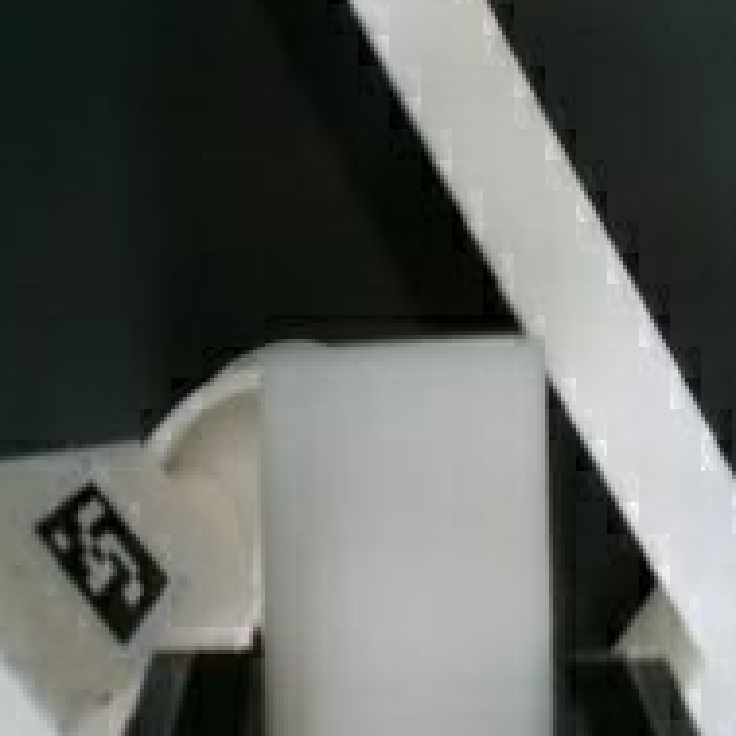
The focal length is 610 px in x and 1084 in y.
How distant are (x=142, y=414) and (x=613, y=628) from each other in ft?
0.45

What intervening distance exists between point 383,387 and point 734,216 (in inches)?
4.72

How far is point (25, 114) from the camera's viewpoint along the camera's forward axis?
0.17 m

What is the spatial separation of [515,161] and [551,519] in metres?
0.06

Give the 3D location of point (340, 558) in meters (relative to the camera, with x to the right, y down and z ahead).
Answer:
(-0.004, 0.014, 0.081)

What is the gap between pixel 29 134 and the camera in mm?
172

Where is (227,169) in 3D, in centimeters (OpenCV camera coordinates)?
(-3.8, -3.1, 16.8)

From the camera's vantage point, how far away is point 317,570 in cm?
8.1

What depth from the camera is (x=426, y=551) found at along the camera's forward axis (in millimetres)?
81

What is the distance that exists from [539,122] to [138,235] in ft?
0.36

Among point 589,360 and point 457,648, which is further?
point 589,360

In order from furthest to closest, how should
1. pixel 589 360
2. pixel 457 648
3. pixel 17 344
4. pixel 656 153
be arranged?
pixel 17 344 > pixel 656 153 > pixel 589 360 > pixel 457 648

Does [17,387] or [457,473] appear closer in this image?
[457,473]

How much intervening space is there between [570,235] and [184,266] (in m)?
0.10

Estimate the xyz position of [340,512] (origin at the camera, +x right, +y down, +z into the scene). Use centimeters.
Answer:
(-0.4, 1.1, 8.2)

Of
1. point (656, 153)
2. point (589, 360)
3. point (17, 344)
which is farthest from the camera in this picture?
point (17, 344)

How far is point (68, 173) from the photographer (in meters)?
0.17

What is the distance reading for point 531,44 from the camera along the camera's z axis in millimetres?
158

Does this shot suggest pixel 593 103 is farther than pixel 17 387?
No

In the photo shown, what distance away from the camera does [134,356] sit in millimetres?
175

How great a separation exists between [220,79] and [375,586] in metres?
0.11

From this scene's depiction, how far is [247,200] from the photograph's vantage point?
168 millimetres

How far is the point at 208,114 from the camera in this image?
6.57 inches
